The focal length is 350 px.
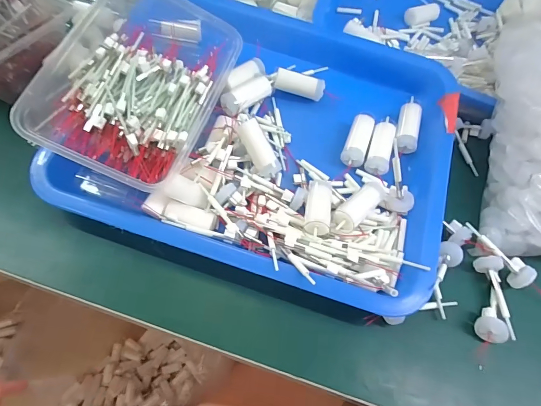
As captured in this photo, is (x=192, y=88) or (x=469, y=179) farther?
(x=469, y=179)

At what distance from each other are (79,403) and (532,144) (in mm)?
964

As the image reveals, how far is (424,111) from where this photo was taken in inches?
13.85

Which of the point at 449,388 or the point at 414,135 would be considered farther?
the point at 414,135

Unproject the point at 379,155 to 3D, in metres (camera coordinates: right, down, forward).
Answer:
(0.100, -0.044, 0.327)

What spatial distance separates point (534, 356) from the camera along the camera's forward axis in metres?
0.267

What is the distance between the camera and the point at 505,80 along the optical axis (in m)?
0.353

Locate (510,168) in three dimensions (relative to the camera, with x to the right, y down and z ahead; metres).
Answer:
(0.214, -0.031, 0.321)

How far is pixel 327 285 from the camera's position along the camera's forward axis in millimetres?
265

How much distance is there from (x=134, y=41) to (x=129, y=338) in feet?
2.611

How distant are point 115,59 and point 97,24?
0.403ft

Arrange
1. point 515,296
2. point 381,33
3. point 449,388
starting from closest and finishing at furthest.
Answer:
1. point 449,388
2. point 515,296
3. point 381,33

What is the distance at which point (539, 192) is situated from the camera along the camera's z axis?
0.966ft

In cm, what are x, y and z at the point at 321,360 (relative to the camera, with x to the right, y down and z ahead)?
(4.3, 13.5, 30.1)

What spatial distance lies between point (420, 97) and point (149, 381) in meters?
0.849

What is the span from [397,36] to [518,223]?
0.829 feet

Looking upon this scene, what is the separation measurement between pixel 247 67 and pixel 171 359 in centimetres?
78.3

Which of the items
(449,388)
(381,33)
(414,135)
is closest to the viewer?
(449,388)

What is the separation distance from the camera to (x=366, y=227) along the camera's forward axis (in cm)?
29.9

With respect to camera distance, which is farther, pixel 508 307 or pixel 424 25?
pixel 424 25

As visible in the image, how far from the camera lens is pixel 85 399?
793mm

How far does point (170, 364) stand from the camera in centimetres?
87.0

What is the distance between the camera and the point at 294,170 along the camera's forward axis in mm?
330
